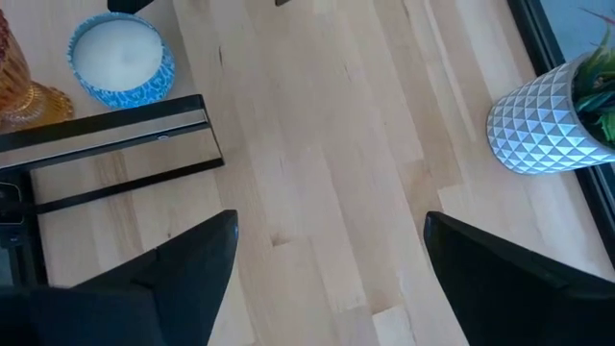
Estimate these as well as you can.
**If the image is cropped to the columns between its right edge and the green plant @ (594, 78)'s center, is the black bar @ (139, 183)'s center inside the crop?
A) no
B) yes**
A

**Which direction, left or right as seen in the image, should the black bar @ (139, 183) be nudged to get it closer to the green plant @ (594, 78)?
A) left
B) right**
B

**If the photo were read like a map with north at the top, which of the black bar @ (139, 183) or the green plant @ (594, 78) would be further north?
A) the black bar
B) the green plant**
B

